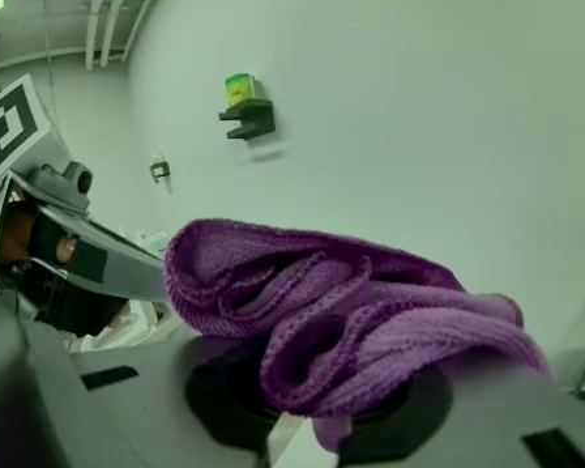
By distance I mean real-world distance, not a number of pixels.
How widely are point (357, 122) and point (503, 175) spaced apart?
0.354 m

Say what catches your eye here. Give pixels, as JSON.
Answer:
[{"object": "cloth", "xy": [342, 302]}]

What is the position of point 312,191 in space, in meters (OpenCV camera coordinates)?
(0.060, -0.128, 0.584)

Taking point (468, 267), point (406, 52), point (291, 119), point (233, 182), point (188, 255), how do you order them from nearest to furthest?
point (188, 255), point (406, 52), point (468, 267), point (291, 119), point (233, 182)

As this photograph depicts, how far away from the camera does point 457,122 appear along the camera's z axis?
0.906 feet

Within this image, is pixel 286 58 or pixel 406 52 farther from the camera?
pixel 286 58

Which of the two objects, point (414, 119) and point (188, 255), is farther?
point (414, 119)

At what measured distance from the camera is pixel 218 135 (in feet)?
2.513

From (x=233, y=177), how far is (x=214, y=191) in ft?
0.640

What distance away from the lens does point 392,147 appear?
0.389 metres

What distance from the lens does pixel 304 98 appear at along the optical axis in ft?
1.566

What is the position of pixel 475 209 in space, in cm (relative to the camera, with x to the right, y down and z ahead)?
(39.5, -4.6, 31.7)

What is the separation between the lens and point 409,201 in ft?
1.362

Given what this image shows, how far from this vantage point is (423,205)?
39.5cm

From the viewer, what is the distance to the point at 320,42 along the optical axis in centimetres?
37.8

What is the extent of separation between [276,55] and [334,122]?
29.8 cm

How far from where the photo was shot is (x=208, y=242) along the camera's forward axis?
0.320ft

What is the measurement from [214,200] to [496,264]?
1.110 meters
